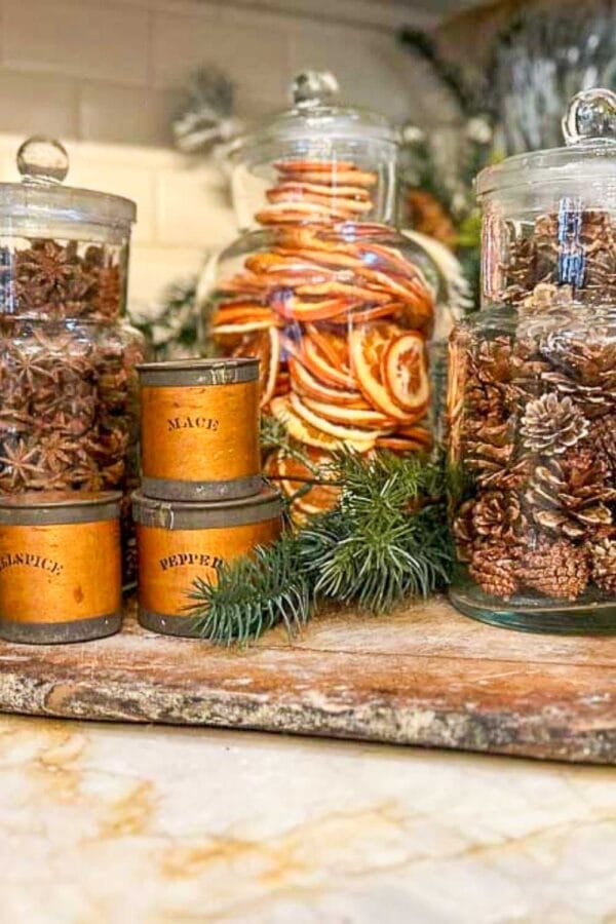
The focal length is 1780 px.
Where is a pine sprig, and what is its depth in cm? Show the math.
Position in the image: (339, 551)
Edges: (199, 627), (444, 496)
Size in pixels = √((444 − 199)² + (627 − 496)²) = 278 px
Actual size ≈ 15.8 cm
Distance from the camera = focal length × actual size ÷ size in pixels = 1780 × 15.8 ÷ 278 = 101.2 cm
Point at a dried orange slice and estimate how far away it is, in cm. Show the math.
Position in the image: (372, 366)
Edges: (366, 325), (387, 416)
Size in pixels = √((387 − 366)² + (416 − 325)²) = 93 px
Actual size ≈ 5.7 cm
Distance from the camera = focal length × actual size ÷ size in pixels = 1780 × 5.7 ÷ 93 = 109.1 cm
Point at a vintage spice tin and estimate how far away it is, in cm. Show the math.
Position in the image: (193, 549)
Edges: (139, 595), (270, 488)
Size in pixels = √((270 − 139)² + (595 − 488)²) = 169 px
Actual size ≈ 9.5 cm
Distance from the camera = focal length × actual size ÷ size in pixels = 1780 × 9.5 ÷ 169 = 100.1 cm
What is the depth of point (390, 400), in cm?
109.4
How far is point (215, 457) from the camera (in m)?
0.998
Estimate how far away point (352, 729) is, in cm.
88.7
